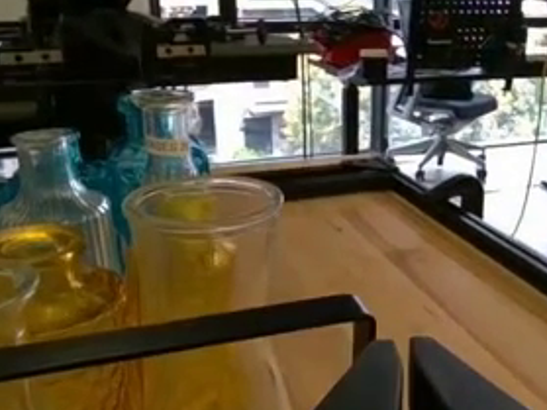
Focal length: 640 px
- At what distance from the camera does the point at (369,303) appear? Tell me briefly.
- About 52cm.
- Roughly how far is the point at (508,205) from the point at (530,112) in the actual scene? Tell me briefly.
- Somewhere around 72cm.
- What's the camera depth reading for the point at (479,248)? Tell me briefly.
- 62cm from the camera.
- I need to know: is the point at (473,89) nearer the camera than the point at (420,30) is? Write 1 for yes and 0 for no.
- 0
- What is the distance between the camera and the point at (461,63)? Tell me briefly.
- That's 252cm.
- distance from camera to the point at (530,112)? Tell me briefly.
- It's about 381cm away.
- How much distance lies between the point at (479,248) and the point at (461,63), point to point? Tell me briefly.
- ~206cm
